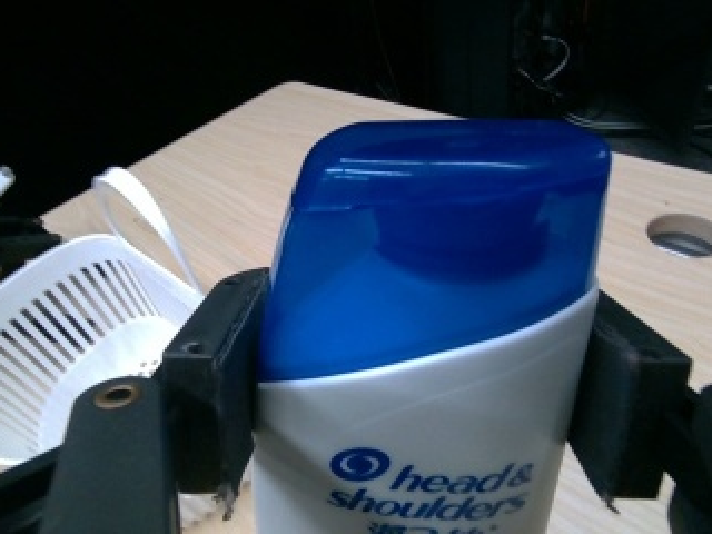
distance the surface at column 430, row 50 and the bottle @ column 432, row 368
Give it in cm. Round it.
Answer:
154 cm.
Please compare the bottle @ column 432, row 368 and the surface at column 332, row 121 and say which is nearer to the camera.
Answer:
The bottle @ column 432, row 368.
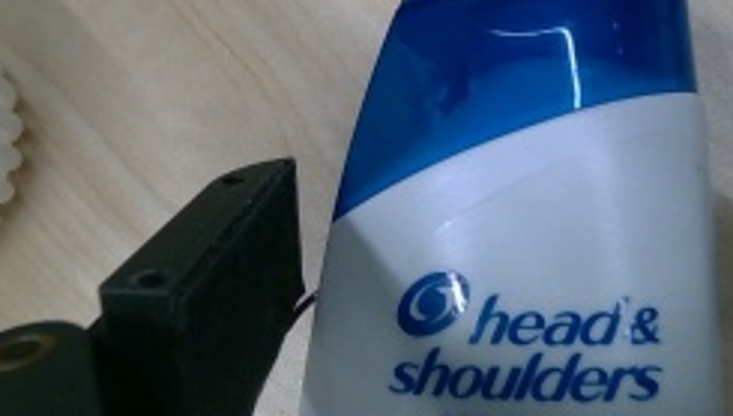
distance the surface at column 204, row 64 and the translucent blue flip cap @ column 519, row 58
Give it in cm. Round it.
Answer:
7 cm.
Please compare the surface at column 79, row 297 and the surface at column 498, row 73 and say which is nearer to the camera.
Answer:
The surface at column 498, row 73.
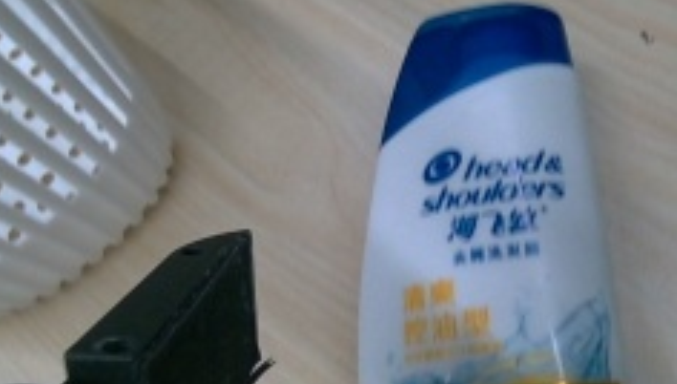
distance the surface at column 514, row 98 and the bottle @ column 494, row 310
Give it in cm. Round it.
Answer:
5 cm.
Please compare the surface at column 440, row 30 and the surface at column 535, row 136 and say which is nearer to the camera.
Answer:
The surface at column 535, row 136.
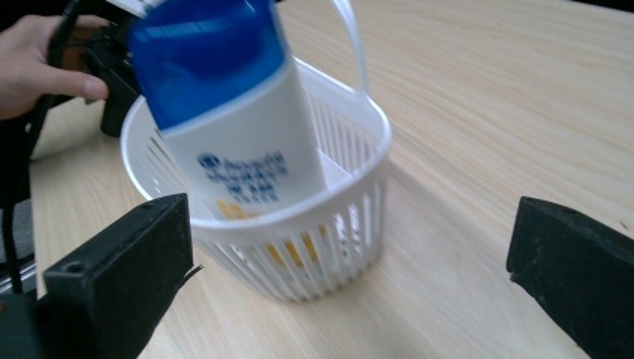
distance the surface at column 329, row 126 and the white bottle @ column 231, row 150
Give it in cm. Round it.
Answer:
11 cm.
Please compare the surface at column 338, row 305 and the white bottle @ column 231, row 150 and say which is nearer to the camera.
Answer:
The white bottle @ column 231, row 150.
